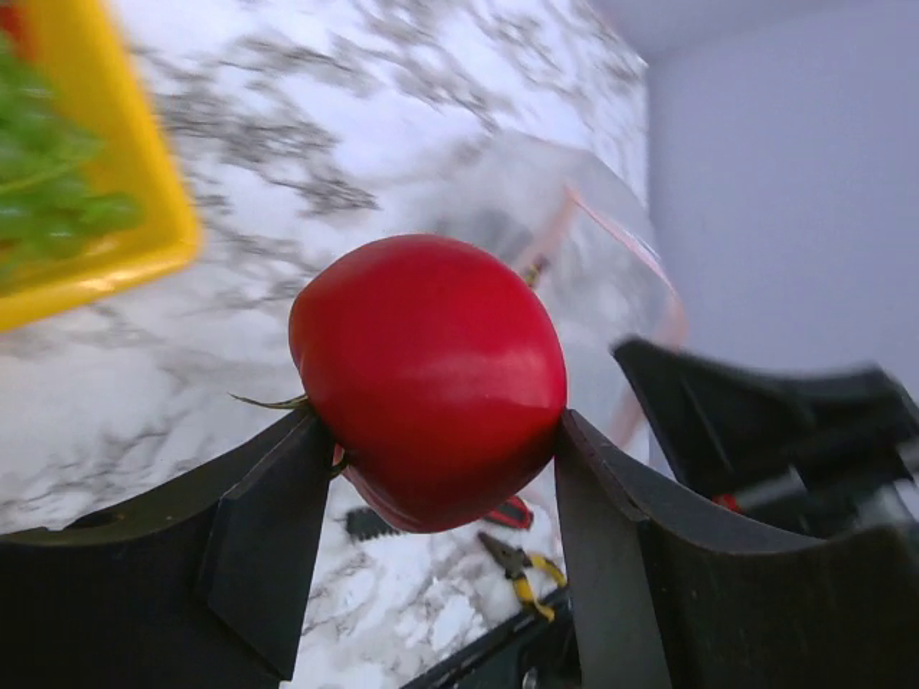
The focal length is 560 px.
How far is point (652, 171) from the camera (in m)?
0.887
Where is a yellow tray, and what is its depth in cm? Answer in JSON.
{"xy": [78, 50], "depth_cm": 23.7}
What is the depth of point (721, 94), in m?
0.821
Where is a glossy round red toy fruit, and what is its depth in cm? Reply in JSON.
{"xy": [425, 350], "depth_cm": 11.9}
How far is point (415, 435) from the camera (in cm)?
11.9
